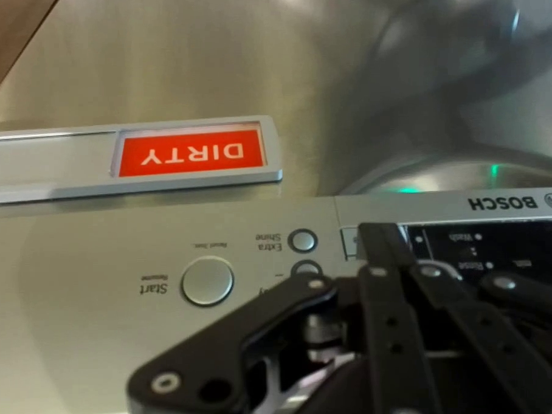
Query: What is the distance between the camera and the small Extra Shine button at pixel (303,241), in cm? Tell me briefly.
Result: It's about 19.3 cm away.
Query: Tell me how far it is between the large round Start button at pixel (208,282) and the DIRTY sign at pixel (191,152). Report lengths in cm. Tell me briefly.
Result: I get 8.6 cm.
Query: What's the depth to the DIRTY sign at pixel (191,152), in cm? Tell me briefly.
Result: Close to 24.0 cm.
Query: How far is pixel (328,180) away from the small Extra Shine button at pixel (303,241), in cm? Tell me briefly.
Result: About 5.5 cm.
